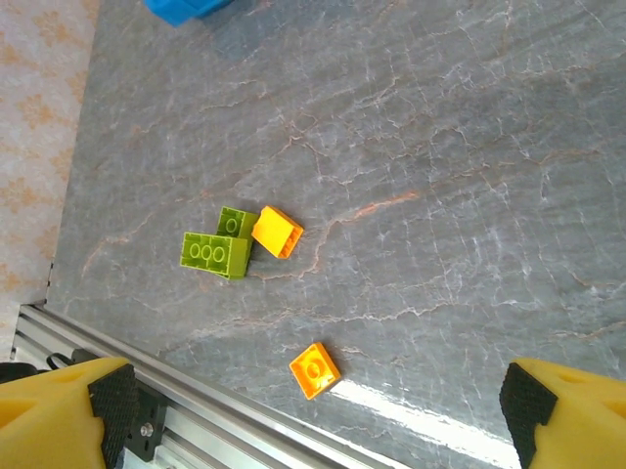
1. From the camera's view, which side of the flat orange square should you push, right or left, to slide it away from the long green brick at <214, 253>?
left
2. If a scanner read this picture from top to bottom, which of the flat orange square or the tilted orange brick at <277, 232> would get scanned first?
the tilted orange brick
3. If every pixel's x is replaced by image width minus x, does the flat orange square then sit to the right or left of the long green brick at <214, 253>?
left
